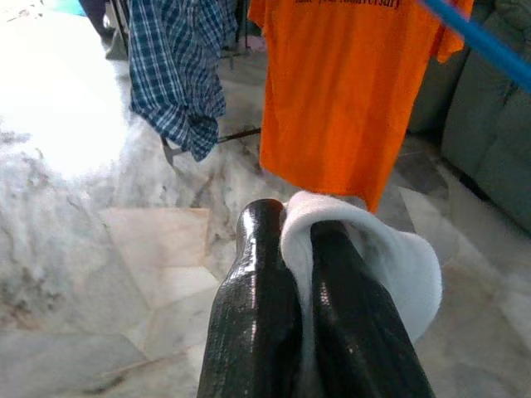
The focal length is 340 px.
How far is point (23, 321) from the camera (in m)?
0.776
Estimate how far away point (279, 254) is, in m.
0.066
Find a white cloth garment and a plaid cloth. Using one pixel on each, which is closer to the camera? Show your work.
White cloth garment: pixel (401, 260), depth ≈ 7.7 cm
Plaid cloth: pixel (177, 36), depth ≈ 59.1 cm
Depths: 7.7 < 59.1
Answer: white cloth garment
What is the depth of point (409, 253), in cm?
7.9
